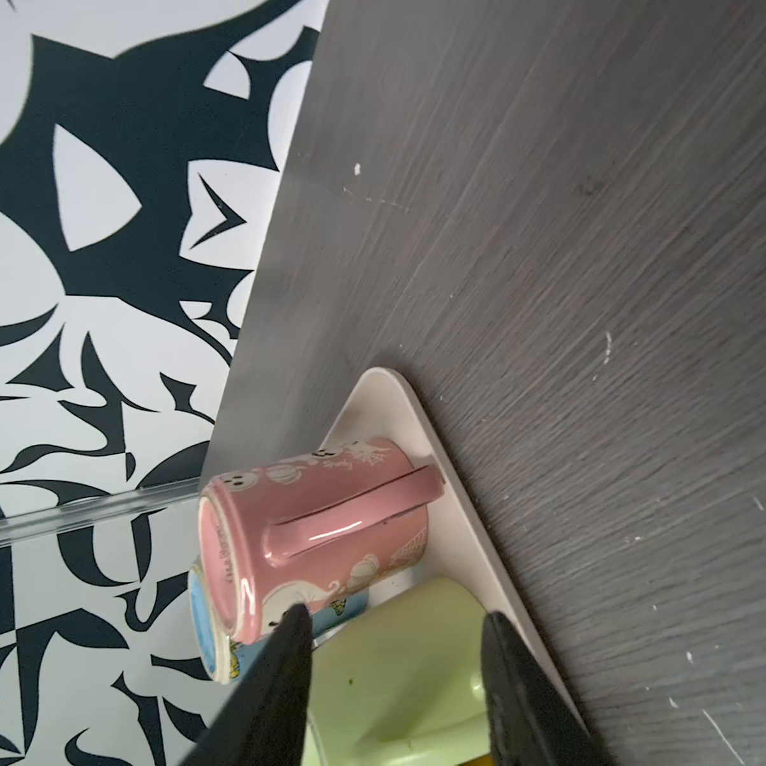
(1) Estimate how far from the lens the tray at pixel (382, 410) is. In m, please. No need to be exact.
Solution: Approximately 0.30 m.
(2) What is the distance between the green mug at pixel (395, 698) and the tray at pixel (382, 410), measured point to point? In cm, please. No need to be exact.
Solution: Approximately 16 cm.
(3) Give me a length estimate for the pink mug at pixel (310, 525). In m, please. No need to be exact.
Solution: Approximately 0.14 m.
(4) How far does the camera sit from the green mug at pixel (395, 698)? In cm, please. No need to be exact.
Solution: Approximately 20 cm.
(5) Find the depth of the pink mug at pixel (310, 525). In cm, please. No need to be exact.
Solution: Approximately 21 cm.
